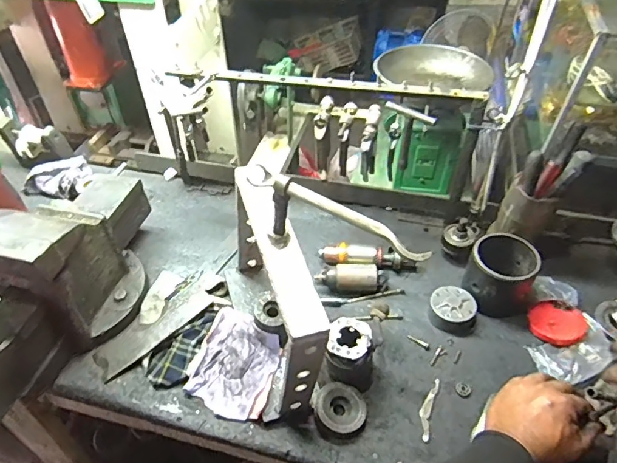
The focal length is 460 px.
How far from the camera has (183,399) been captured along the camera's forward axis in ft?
2.52

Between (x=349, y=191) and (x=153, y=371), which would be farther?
(x=349, y=191)

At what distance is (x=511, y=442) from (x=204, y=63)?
117.1 cm

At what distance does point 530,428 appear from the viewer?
1.887ft

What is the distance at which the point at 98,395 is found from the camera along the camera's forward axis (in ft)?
2.52

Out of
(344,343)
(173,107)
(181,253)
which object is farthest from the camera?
(181,253)

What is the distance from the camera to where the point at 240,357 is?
30.67 inches

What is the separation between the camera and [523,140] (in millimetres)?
1310

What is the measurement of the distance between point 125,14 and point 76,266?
0.60 metres

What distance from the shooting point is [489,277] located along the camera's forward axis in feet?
2.70

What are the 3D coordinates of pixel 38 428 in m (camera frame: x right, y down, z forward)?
(-0.629, 0.458, 1.024)

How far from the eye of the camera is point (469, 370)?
797 mm

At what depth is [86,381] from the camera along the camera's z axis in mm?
773

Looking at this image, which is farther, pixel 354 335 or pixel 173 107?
pixel 173 107

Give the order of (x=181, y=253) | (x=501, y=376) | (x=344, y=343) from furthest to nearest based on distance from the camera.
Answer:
(x=181, y=253), (x=501, y=376), (x=344, y=343)

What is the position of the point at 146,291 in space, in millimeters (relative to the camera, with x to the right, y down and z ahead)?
(-330, 123, 911)

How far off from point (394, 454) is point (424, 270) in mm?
367

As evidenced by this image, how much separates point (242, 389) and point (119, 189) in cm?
47.2

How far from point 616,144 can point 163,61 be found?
0.98 metres

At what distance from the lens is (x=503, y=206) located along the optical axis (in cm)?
88.3

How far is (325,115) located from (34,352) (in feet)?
2.12

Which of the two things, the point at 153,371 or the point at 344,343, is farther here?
the point at 153,371

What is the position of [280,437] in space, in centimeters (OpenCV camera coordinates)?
(-4.6, 32.8, 72.8)
